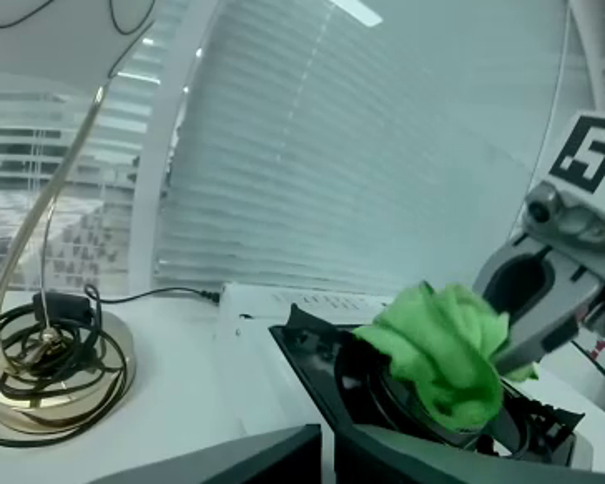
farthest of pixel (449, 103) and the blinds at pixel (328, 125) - pixel (449, 103)
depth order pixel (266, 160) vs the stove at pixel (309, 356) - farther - pixel (266, 160)
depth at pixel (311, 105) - 40 cm
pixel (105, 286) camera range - 31 cm
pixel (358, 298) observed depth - 31 cm
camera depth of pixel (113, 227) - 30 cm
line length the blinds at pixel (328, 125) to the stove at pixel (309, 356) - 38 cm
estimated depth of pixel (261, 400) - 14 cm
